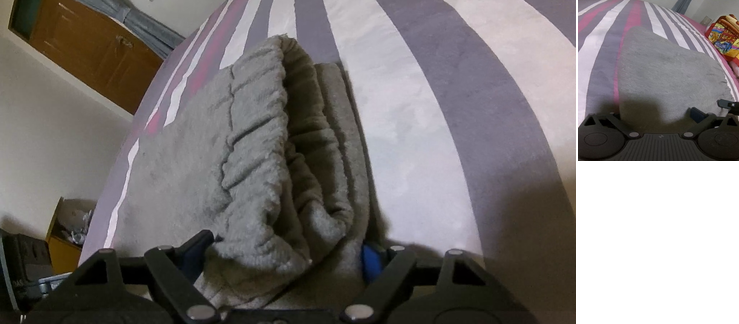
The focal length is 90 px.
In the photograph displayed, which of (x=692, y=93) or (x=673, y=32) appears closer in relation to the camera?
(x=692, y=93)

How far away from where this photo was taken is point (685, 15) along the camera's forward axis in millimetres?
1616

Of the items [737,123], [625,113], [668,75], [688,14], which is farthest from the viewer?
[688,14]

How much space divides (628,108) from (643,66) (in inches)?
2.62

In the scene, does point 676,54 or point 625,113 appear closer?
point 625,113

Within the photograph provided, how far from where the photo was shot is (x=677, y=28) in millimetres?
436

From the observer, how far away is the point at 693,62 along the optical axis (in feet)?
0.63

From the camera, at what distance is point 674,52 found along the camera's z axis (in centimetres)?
18.1

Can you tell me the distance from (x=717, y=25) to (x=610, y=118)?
105.5 centimetres

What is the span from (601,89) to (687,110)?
13.6cm

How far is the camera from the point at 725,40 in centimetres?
58.6

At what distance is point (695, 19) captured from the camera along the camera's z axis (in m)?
1.61

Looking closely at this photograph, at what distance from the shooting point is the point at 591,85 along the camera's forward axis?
114 millimetres

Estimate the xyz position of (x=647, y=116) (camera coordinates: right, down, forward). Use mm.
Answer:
(-14, 46, 113)

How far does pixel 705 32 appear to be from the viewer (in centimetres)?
75.8

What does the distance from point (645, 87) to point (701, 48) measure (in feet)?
1.32

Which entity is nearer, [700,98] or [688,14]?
[700,98]

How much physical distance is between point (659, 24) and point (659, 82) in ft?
1.14

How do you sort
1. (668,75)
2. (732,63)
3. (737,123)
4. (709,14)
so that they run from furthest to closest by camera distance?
(709,14)
(732,63)
(668,75)
(737,123)

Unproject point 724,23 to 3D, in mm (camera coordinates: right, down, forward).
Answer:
(618, -557, 588)

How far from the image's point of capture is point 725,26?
582 mm

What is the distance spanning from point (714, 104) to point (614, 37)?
0.916 feet

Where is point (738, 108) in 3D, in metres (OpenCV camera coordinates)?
(0.187, 0.062, 0.149)
